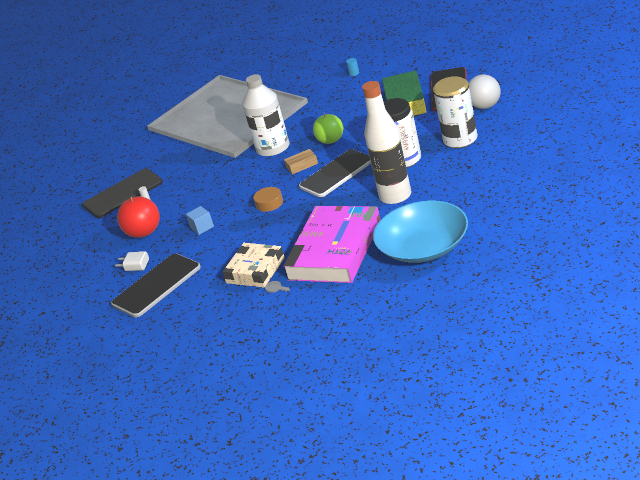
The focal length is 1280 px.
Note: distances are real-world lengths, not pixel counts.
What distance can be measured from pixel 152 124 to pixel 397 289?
85.5cm

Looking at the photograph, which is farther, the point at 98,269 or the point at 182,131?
the point at 182,131

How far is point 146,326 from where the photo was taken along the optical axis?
7.149 ft

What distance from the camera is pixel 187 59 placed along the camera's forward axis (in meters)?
2.96

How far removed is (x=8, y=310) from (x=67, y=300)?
11.2cm

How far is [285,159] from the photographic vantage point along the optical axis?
2.48 m

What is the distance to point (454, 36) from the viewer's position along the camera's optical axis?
2.77 m

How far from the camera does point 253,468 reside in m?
1.85

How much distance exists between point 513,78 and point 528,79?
0.03 metres

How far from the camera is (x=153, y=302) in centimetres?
221.8

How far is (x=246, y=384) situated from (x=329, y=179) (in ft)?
1.79

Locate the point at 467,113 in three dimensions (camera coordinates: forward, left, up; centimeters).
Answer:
(237.0, -27.4, 23.5)

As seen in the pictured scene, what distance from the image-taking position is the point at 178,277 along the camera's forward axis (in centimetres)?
225.9

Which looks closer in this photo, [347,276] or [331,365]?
[331,365]

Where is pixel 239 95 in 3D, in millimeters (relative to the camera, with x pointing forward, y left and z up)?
(2761, 174, 312)

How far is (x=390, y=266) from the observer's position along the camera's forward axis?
2.16 m

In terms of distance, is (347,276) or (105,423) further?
(347,276)
